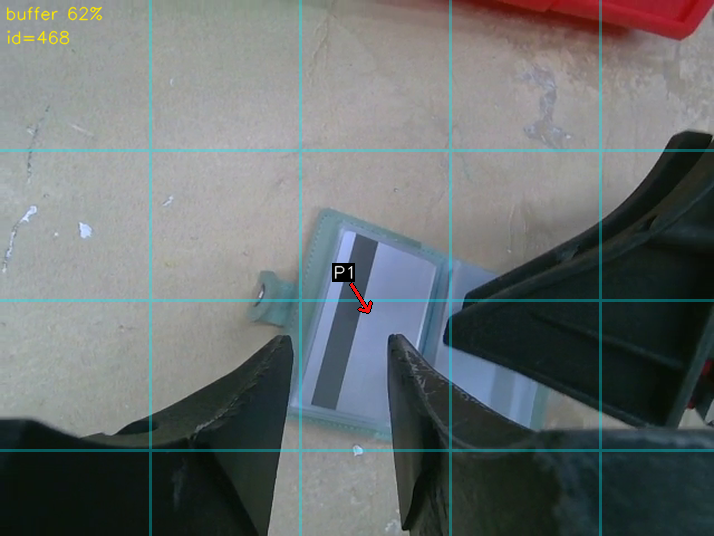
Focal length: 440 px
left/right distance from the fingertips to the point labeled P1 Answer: 1.2 centimetres right.
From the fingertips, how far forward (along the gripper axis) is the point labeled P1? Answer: 5.0 centimetres.
